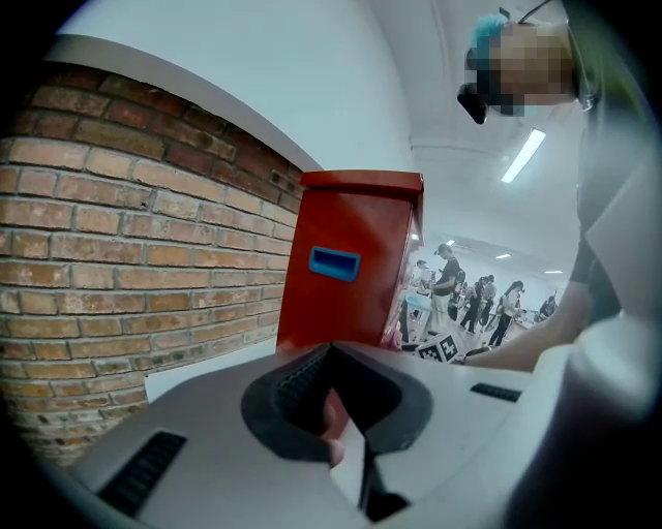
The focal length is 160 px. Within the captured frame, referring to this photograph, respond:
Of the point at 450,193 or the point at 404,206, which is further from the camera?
the point at 450,193

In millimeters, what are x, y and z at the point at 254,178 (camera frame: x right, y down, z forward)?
(-235, -265, 413)

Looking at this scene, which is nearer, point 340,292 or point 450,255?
point 340,292

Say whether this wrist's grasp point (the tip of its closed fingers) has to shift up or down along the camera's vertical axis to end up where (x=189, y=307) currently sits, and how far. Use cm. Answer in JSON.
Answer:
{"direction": "down", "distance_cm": 6.2}

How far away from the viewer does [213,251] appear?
366mm

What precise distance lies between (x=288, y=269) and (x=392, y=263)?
6.77 inches

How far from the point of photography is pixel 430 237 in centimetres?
358.2

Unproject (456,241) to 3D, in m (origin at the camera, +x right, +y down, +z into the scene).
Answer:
(3.098, -0.590, 3.268)

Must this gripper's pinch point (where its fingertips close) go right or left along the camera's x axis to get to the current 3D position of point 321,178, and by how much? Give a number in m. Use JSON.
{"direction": "left", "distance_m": 0.025}

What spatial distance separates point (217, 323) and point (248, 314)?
0.381ft

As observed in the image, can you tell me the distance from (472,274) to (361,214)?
4.35 m

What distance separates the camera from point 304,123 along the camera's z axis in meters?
0.34

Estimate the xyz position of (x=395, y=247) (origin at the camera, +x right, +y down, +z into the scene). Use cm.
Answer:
(7.5, -2.1, 17.7)

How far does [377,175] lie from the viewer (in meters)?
0.17

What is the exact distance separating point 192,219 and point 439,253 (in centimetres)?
433.2

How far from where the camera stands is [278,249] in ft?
1.87

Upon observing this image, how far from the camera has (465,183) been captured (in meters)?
2.08

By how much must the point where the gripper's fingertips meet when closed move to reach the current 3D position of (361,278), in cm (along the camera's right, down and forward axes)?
(2.9, -3.6, 8.6)

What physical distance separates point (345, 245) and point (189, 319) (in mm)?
464

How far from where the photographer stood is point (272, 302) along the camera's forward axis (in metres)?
0.59

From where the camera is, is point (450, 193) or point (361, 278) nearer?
point (361, 278)

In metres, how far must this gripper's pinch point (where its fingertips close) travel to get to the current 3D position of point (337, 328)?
0.11

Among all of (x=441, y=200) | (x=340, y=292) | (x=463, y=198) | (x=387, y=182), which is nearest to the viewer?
(x=387, y=182)

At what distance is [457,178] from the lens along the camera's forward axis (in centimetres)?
206.6

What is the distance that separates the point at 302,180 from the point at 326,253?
13.7 cm

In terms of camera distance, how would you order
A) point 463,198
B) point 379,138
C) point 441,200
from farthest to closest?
point 441,200 → point 463,198 → point 379,138

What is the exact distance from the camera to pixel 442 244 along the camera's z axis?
342.1 centimetres
